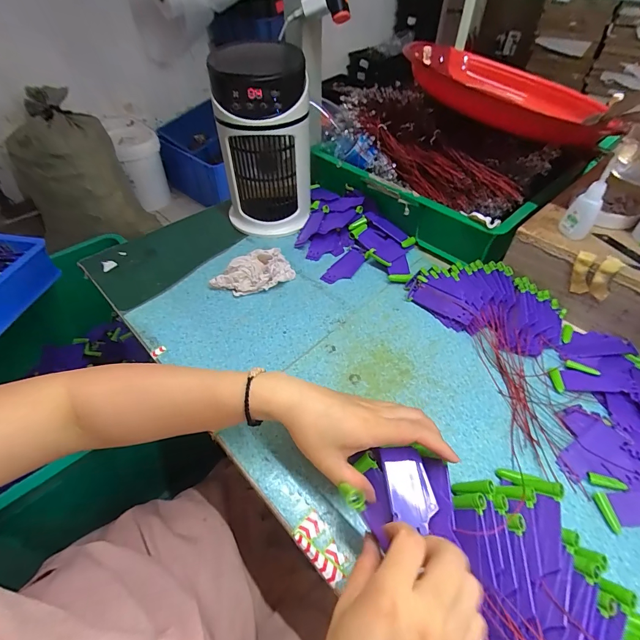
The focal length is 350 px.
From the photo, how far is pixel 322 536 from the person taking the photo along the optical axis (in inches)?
11.87

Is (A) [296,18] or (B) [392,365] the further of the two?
(A) [296,18]

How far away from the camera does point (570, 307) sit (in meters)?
0.454

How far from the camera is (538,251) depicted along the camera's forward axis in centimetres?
44.8

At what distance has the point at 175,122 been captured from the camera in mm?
1938

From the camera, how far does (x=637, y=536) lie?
300 millimetres

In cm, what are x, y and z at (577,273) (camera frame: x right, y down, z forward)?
(30.8, -5.5, 42.3)

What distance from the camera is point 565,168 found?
586 millimetres

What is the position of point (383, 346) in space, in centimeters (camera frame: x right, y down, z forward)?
(7.8, 3.3, 43.6)

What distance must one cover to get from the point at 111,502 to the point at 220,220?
555 mm

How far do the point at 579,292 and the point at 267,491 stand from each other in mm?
424

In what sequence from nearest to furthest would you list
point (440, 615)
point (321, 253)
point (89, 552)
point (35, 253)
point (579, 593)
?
point (440, 615)
point (579, 593)
point (89, 552)
point (321, 253)
point (35, 253)

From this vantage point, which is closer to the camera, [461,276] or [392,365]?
[392,365]

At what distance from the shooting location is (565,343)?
1.422ft

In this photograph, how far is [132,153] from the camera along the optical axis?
179.9 cm

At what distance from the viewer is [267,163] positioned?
0.553 meters

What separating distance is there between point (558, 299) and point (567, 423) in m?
0.170

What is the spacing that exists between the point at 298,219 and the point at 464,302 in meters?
0.294

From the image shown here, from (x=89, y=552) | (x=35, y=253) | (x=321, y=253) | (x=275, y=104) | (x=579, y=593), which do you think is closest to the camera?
(x=579, y=593)

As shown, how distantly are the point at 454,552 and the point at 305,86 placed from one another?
0.517m

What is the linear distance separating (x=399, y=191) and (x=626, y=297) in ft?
1.026

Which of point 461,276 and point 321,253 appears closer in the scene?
point 461,276

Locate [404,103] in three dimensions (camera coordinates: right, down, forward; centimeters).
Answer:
(15.1, -38.6, 63.2)
